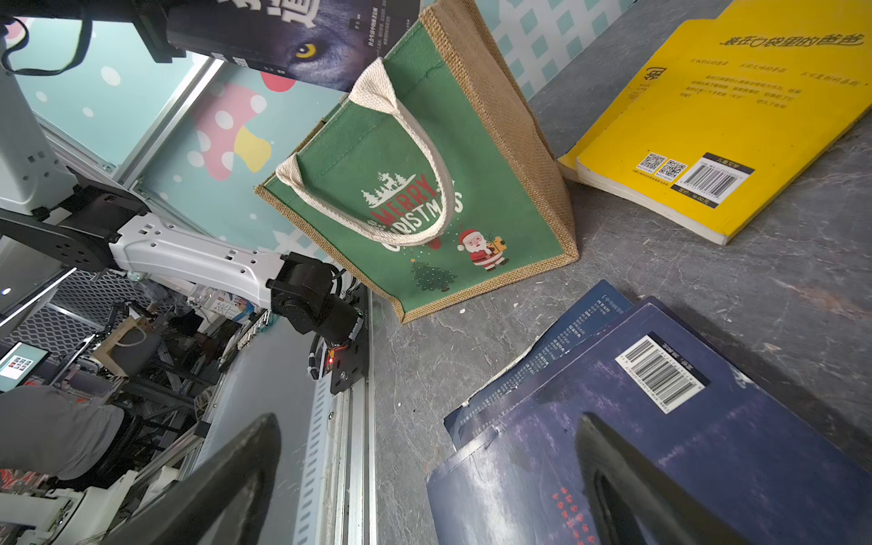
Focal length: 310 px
(1) Moving the navy book at (x=658, y=403) so it sits at the bag at (x=383, y=194): farther from the camera, or closer to the camera?
Solution: Farther
(2) Which way across the photo must the navy book at (x=658, y=403) be dragged so that it reaches the bag at (x=383, y=194)? Answer right or left.
Solution: Left
(3) which way does the navy book at (x=658, y=403) move in the image to get to the bag at (x=383, y=194), up or down?
Solution: Up
